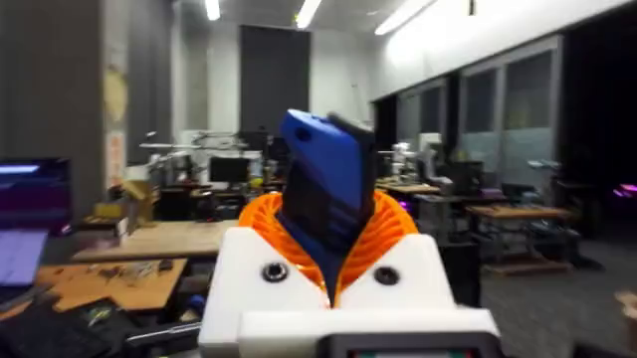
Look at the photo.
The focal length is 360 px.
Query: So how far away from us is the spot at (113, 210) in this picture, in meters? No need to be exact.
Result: I'd estimate 2.42 m.
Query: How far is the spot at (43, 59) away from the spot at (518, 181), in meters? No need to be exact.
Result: Somewhere around 5.65 m.
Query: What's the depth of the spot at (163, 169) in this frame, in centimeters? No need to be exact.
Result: Maybe 566 cm.
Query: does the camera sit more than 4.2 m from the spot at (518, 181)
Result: Yes
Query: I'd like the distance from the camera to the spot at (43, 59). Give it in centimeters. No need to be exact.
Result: The spot at (43, 59) sits about 280 cm away.
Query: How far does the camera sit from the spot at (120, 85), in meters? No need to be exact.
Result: Looks like 3.35 m.
